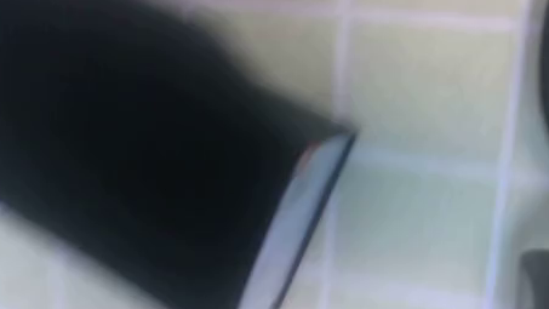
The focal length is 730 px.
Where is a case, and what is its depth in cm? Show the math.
Pixel: (126, 149)
Edge pixels: (53, 234), (191, 23)
Span in the image = √((191 - 53)² + (234 - 23)²) = 252 px
Actual span ≈ 7.4 cm
Distance = focal length × actual span / span in the image = 730 × 7.4 / 252 = 21.4 cm
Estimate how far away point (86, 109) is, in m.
0.201
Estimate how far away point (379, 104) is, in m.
0.213
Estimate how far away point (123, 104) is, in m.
0.197
